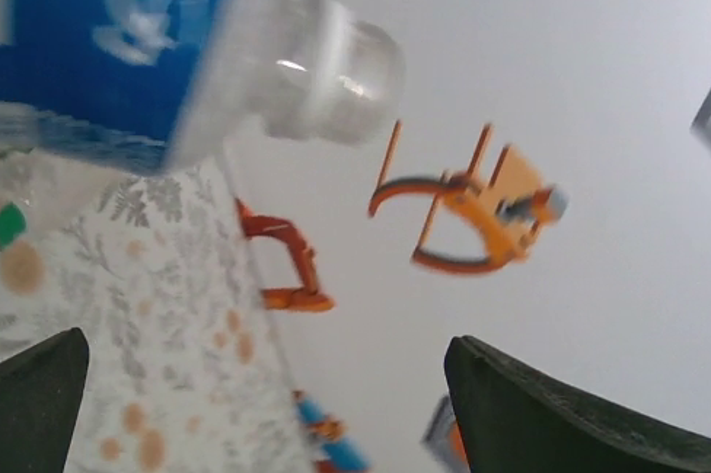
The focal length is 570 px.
Question: If I put my fingers on the right side of the bottle near <80, 28>, from the camera's view, are they between the bottle near <80, 28> and the whitish cap near <335, 64>?
Answer: Yes

Question: Which side of the bottle near <80, 28> is the inner side, facing the whitish cap near <335, 64>, in the image, left or right?
Answer: Right

